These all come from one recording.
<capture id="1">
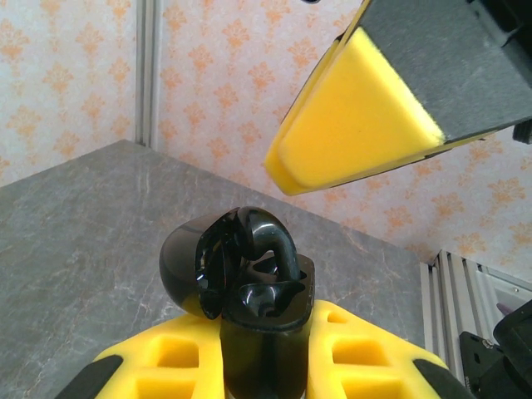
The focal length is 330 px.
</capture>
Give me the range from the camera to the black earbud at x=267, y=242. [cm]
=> 8.8 centimetres
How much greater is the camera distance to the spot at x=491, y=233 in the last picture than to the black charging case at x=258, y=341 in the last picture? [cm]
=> 55.1 centimetres
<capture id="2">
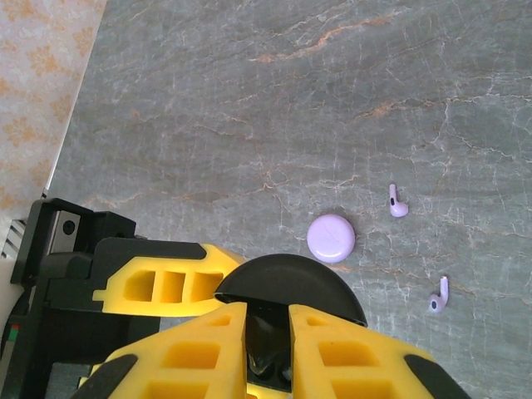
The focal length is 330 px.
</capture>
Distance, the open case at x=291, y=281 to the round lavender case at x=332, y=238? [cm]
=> 24.1 centimetres
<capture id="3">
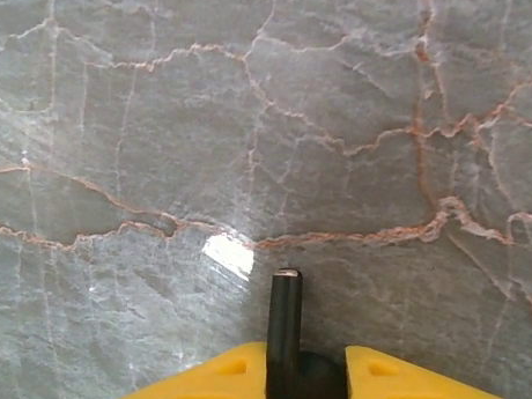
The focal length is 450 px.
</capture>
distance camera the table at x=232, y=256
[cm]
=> 9.4 centimetres
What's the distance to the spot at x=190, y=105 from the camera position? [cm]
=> 8.9 centimetres
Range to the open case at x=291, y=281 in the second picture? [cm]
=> 9.3 centimetres
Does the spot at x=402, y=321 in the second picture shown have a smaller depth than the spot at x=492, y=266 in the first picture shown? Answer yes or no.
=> yes
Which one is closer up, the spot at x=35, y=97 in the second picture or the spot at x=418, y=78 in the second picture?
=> the spot at x=418, y=78 in the second picture
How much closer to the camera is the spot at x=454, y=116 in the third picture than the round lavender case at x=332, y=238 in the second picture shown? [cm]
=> 25.2 centimetres
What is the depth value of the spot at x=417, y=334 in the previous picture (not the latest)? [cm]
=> 29.9 centimetres
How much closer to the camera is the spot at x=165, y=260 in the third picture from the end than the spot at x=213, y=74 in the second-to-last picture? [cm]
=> 37.6 centimetres
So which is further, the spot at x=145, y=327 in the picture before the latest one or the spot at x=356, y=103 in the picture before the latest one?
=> the spot at x=356, y=103 in the picture before the latest one
